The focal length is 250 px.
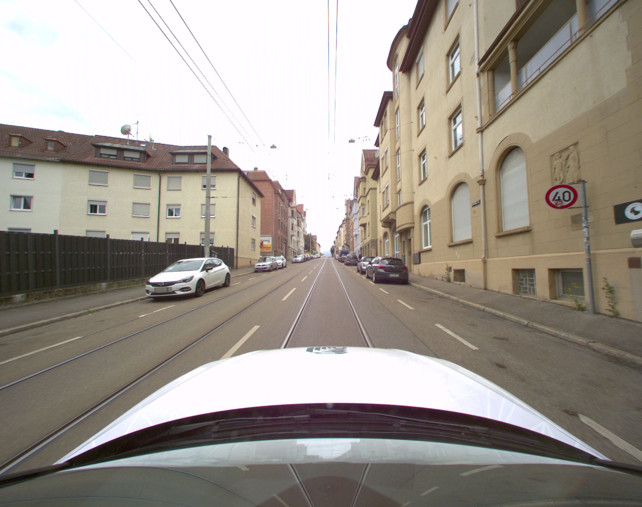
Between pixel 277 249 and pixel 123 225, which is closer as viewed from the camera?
pixel 123 225

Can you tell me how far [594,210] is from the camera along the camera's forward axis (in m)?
5.49

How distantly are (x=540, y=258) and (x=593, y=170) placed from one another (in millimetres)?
2381

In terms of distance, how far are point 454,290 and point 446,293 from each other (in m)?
0.87

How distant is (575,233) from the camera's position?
5.93 m

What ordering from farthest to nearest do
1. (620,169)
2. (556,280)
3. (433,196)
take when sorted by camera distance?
(433,196), (556,280), (620,169)

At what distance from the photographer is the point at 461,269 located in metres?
11.4

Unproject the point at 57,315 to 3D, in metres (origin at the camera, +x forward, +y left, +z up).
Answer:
(6.58, 6.91, -1.61)

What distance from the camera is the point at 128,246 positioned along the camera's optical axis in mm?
11415

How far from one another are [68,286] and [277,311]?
26.2 feet

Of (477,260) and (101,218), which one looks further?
(101,218)

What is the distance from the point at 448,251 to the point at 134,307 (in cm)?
1312

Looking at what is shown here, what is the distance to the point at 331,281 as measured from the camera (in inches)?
544

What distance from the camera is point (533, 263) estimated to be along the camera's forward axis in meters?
7.04

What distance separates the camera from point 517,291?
785cm

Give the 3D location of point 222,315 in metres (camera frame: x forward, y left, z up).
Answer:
(6.33, 2.49, -1.57)

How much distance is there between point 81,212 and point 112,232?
2977 millimetres

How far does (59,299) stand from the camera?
8361mm

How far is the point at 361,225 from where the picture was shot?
133 feet

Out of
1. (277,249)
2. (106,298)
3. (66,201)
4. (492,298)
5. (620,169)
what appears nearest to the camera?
(620,169)

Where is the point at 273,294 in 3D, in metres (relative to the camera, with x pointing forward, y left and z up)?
(9.54, 1.80, -1.57)

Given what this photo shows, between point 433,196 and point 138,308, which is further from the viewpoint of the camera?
point 433,196

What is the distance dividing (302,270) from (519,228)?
17.6 metres
